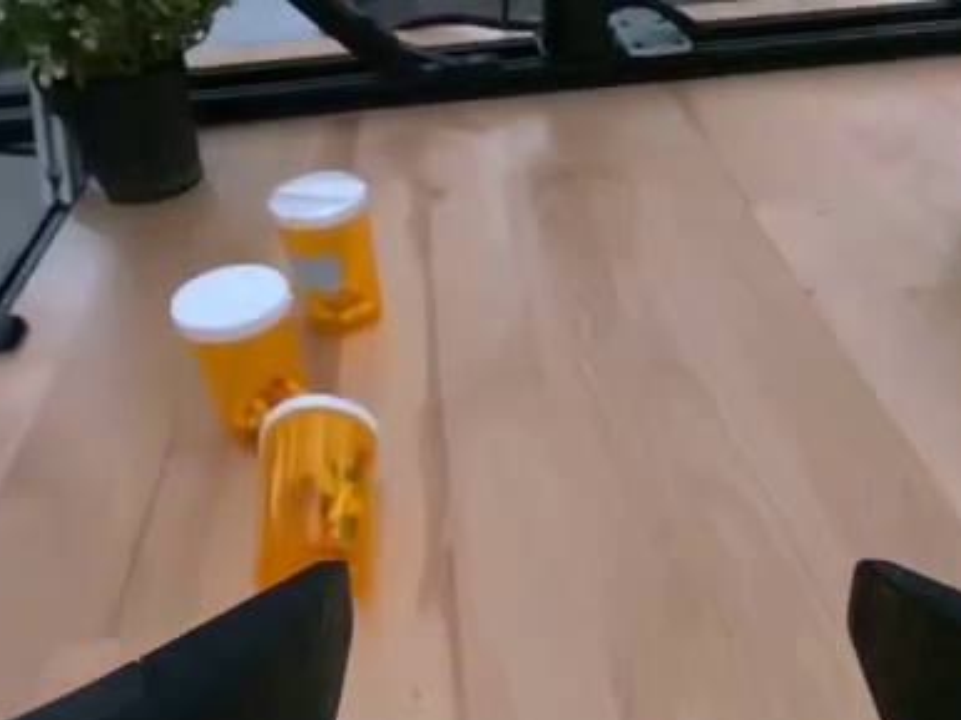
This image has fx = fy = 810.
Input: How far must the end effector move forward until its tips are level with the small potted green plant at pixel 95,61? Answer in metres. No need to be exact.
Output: 0.37m or so.
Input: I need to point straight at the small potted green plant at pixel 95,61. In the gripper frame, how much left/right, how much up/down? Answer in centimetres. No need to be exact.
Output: The sideways and vertical offset from the gripper's axis to the small potted green plant at pixel 95,61 is 24cm to the left and 10cm up.
